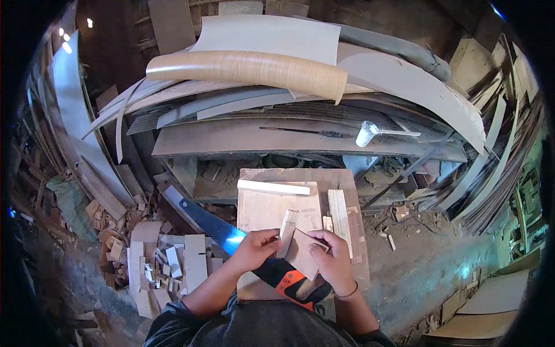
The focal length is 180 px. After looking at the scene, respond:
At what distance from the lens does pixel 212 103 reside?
42.6cm

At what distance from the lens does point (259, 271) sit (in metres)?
0.477

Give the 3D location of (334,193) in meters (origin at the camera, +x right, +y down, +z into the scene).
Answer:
(0.169, 0.047, 0.552)

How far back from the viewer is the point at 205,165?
1054 millimetres

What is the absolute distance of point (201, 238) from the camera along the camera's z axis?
2.529 feet

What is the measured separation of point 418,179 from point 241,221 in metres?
1.309

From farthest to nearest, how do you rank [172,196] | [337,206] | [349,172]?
1. [172,196]
2. [349,172]
3. [337,206]

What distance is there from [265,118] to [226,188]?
1.825 ft

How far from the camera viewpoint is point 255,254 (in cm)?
33.0

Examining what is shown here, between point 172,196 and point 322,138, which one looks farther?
point 172,196

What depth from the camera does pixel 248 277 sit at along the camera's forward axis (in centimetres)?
41.7

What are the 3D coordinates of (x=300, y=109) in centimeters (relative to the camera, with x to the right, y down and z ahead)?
(7.1, -27.3, 65.5)

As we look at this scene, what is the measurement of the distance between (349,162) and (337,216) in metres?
0.578

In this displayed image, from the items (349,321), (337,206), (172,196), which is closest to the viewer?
(349,321)

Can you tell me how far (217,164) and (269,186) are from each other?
2.141ft

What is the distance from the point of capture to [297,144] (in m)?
0.637

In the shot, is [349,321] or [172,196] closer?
[349,321]

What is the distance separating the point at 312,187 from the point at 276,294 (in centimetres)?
33.7

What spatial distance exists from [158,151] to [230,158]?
0.554m

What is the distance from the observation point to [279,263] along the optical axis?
0.471m

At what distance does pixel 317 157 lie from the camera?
1006 mm

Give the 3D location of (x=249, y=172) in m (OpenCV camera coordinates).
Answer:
(-0.107, -0.021, 0.584)
